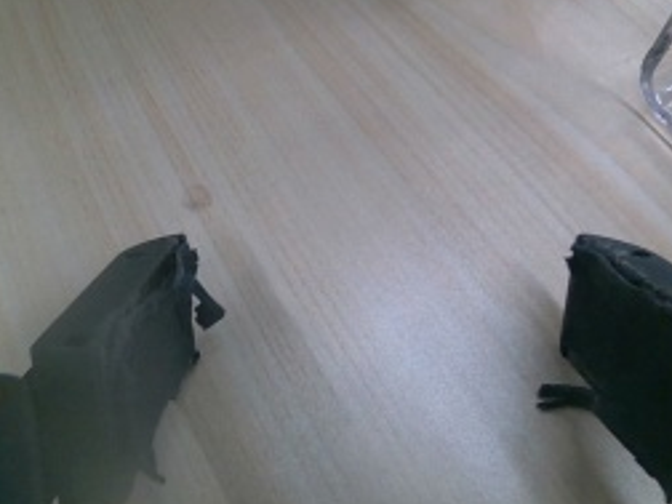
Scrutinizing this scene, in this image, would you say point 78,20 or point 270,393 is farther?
point 78,20

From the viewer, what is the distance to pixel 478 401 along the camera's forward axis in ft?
0.333

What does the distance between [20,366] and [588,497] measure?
0.100m

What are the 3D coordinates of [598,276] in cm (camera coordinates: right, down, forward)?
(3.7, 0.3, 8.2)

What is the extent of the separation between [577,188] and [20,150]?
121 mm

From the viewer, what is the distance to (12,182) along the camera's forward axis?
12.2 centimetres

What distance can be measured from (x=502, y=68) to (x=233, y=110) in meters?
0.064

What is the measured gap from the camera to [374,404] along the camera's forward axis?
10.1 cm

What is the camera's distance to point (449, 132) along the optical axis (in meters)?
0.128

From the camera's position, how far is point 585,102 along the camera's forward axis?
13.2cm

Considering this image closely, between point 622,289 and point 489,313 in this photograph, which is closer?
point 622,289

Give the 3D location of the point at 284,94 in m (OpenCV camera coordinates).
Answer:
(-0.012, -0.036, 0.133)

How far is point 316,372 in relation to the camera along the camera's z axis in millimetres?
104

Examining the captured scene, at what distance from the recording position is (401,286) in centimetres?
11.1

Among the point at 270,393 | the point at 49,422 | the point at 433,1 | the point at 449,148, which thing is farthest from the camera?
the point at 433,1

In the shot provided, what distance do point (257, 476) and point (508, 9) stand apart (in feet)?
0.407

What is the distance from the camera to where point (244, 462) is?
0.097m

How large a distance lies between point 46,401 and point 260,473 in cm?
4.3

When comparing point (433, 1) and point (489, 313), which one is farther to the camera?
point (433, 1)

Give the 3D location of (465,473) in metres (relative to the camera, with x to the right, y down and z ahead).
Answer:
(0.021, 0.036, 0.096)

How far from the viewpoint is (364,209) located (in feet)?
0.391

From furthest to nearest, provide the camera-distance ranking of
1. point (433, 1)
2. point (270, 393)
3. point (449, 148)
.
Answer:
point (433, 1)
point (449, 148)
point (270, 393)
